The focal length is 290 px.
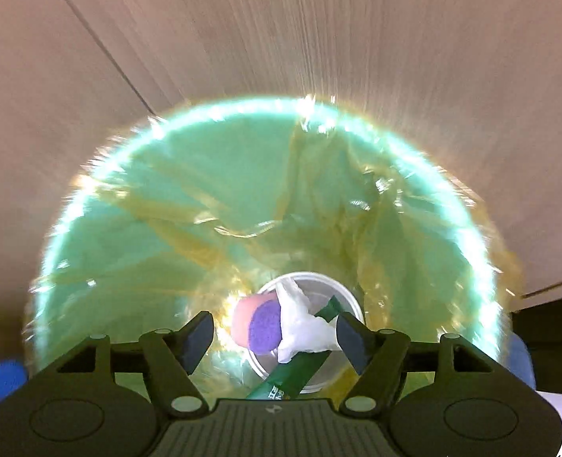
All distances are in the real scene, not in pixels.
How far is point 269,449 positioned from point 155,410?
2.5cm

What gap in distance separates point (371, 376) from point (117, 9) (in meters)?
0.266

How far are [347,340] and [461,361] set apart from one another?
57 millimetres

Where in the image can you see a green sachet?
(290, 379)

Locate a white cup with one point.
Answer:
(345, 296)

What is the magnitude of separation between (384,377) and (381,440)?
0.080 feet

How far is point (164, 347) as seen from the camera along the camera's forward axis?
8.0 cm

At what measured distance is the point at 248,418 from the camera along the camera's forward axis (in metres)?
0.048

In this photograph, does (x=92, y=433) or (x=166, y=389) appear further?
(x=166, y=389)

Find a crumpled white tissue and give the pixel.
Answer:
[303,328]

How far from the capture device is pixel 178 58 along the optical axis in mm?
213

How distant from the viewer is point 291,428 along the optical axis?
0.147 feet

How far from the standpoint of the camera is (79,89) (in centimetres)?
18.1

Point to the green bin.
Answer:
(131,233)

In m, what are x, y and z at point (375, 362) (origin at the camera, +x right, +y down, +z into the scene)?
(0.026, 0.037, 0.072)

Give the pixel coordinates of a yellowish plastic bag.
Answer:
(321, 201)

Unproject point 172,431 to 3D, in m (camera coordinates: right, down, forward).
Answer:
(-0.020, 0.037, 0.041)

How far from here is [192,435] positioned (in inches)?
1.61

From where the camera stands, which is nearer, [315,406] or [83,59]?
[315,406]

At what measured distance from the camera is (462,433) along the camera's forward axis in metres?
0.036

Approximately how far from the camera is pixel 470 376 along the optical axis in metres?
0.053
